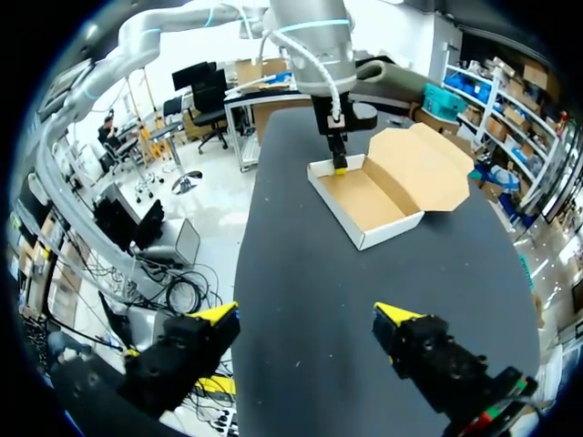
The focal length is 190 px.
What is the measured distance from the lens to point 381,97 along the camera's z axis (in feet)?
5.37

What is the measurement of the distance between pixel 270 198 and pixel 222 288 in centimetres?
75.5

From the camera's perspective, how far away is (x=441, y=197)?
0.878 feet

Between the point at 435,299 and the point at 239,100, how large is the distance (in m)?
1.56

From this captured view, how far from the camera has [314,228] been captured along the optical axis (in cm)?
32.7

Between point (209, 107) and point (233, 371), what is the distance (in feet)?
8.71

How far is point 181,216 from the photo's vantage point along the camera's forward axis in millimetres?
1401

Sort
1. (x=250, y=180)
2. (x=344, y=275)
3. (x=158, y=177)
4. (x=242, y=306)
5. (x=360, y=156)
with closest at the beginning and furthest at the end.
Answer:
(x=242, y=306) < (x=344, y=275) < (x=360, y=156) < (x=250, y=180) < (x=158, y=177)

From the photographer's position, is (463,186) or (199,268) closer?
(463,186)

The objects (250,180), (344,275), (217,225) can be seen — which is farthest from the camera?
(250,180)

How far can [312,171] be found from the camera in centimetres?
38.4

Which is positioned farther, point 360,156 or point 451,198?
point 360,156

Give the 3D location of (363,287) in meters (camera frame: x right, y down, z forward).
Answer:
(0.086, 0.079, 0.262)

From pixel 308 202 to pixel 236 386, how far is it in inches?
13.19

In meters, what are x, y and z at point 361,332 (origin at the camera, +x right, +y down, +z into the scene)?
(0.077, 0.134, 0.223)

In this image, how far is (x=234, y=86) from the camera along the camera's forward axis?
1862mm

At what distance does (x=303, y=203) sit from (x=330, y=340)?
9.75 inches

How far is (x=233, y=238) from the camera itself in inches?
44.46

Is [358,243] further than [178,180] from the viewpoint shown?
No

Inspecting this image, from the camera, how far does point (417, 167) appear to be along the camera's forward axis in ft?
1.03

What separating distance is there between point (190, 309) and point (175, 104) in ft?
5.49

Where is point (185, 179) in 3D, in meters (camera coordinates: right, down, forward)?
(-1.215, -0.544, 1.631)

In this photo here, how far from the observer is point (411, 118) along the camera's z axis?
1613 millimetres
